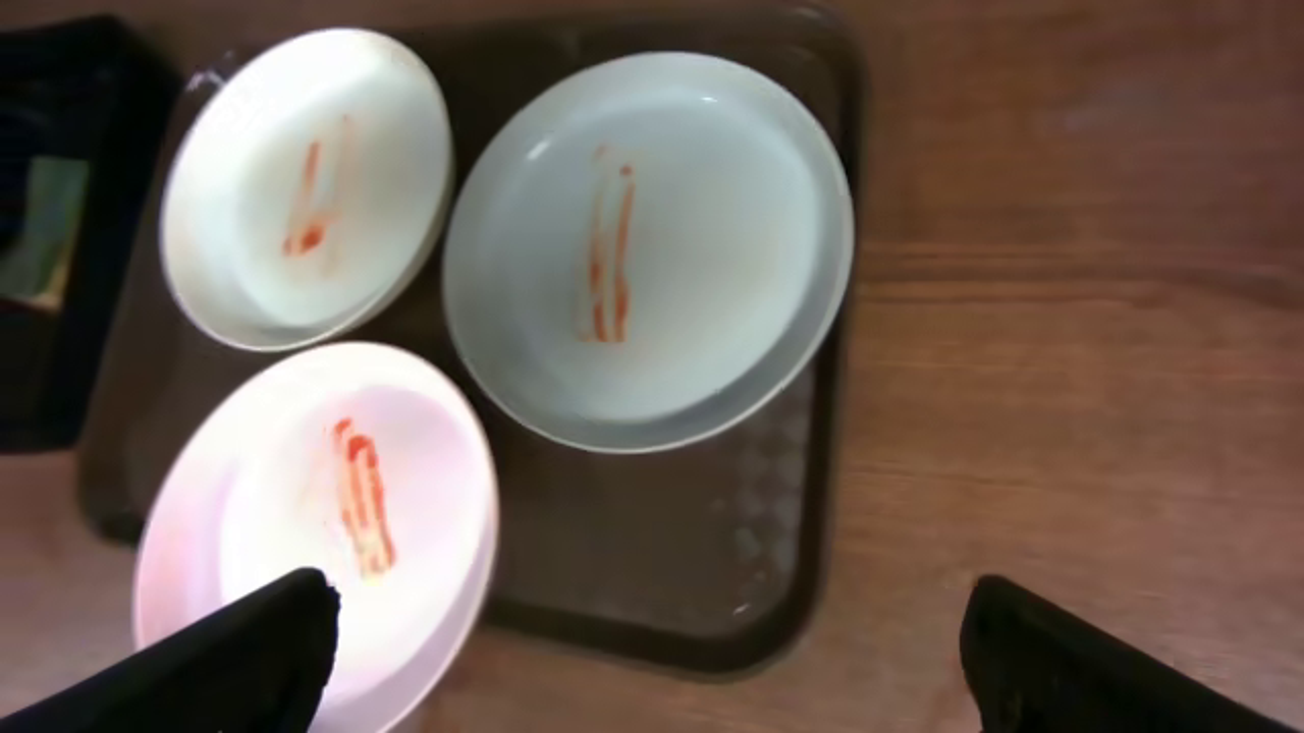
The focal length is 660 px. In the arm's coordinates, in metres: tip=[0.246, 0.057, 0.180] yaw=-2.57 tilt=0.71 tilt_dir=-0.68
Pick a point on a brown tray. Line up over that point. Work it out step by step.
Brown tray: at (659, 571)
Going straight down, the gripper lands at: (767, 552)
Gap right in the image ≈ -0.046 m
Gap up in the image ≈ -0.009 m
Image right, in the arm's axes = (cos(yaw), sin(yaw)) = (cos(-2.57), sin(-2.57)) = (-0.841, -0.541)
Image up, in the arm's axes = (-sin(yaw), cos(yaw)) = (0.541, -0.841)
Move = gap right × image right + gap up × image up = -0.046 × (-0.841, -0.541) + (-0.009) × (0.541, -0.841) = (0.034, 0.032) m
Goal = tip + move = (0.246, 0.057) + (0.034, 0.032) = (0.280, 0.089) m
Distance to move = √(0.034² + 0.032²) = 0.047 m
Already lined up (within 0.02 m)? 0.047 ≥ 0.02, so no
